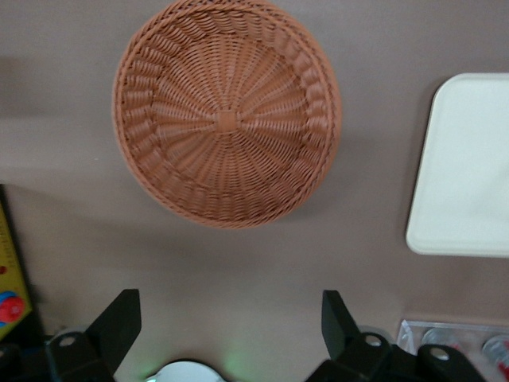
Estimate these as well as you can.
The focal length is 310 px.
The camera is 45.0 centimeters above the work surface.
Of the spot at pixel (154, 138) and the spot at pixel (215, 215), the spot at pixel (154, 138) is lower.
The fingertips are 31.8 centimeters off the work surface.
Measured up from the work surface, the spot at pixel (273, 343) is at 0.0 centimeters.
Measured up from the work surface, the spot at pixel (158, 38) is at 4.5 centimeters.
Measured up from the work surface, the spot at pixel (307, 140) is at 2.1 centimeters.
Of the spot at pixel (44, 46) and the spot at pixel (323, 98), the spot at pixel (323, 98) is higher.
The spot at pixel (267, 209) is 4.7 centimeters above the work surface.
